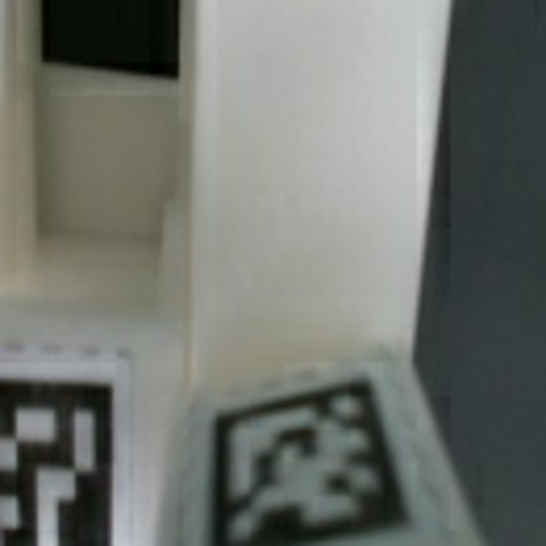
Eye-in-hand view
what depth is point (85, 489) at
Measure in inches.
3.8

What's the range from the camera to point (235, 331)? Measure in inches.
3.7

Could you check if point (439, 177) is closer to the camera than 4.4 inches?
No.

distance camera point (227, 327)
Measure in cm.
9.3

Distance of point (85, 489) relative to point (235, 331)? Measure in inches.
1.0

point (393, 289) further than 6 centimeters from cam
Yes.

